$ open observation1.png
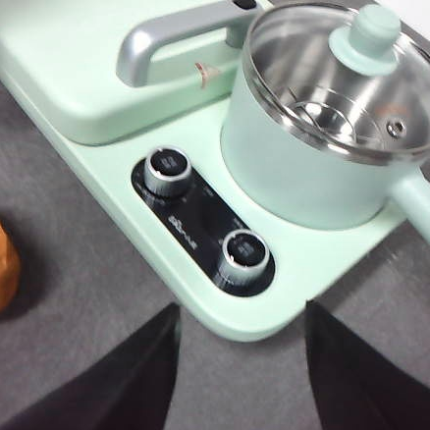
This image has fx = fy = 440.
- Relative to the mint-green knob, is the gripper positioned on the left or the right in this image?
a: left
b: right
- a
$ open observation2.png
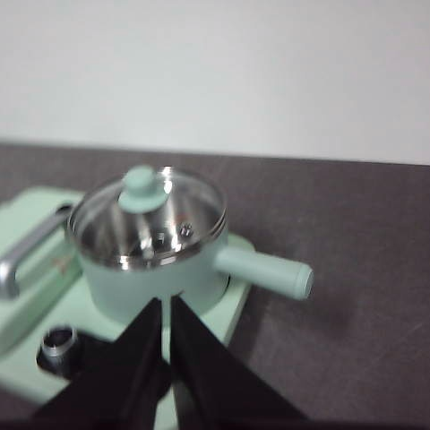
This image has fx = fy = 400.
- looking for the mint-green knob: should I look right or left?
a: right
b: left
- b
